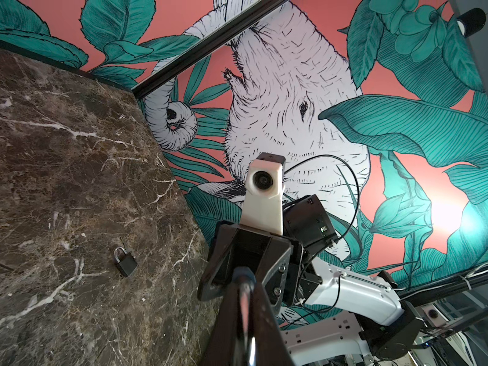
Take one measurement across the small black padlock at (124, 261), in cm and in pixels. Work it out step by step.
True size: about 5.3 cm
Opposite edges: (115, 248), (132, 272)
Size in pixels = sqrt((132 - 115)^2 + (272 - 248)^2) = 29 px
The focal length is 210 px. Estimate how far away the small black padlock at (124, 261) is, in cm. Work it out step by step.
Distance from the camera = focal length * true size / size in pixels = 210 * 5.3 / 29 = 38.4 cm
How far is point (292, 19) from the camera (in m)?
0.643
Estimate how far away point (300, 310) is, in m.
0.784
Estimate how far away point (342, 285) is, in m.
0.341
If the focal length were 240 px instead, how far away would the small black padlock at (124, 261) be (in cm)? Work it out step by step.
Distance from the camera = focal length * true size / size in pixels = 240 * 5.3 / 29 = 43.9 cm
